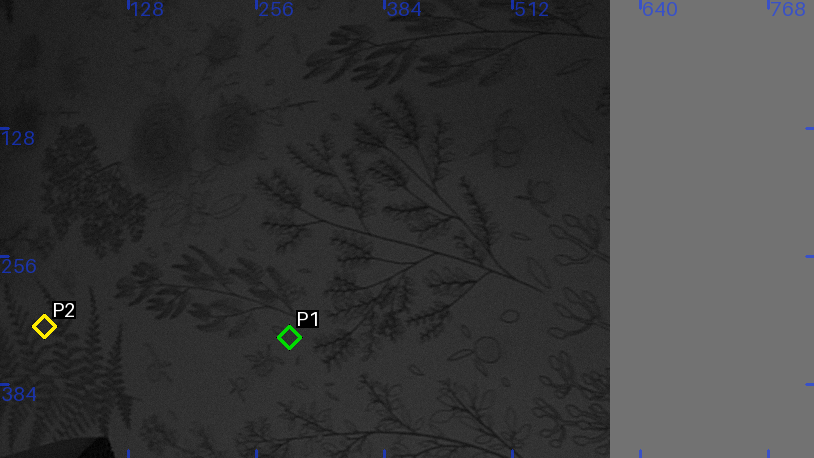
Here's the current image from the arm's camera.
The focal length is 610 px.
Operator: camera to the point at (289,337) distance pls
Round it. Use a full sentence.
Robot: The distance between the lens and the point at (289,337) is 24 cm.
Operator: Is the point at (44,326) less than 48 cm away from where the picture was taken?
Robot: Yes
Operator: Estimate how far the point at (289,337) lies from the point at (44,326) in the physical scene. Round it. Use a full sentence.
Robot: The distance separating the point at (44,326) and the point at (289,337) is roughly 16 cm.
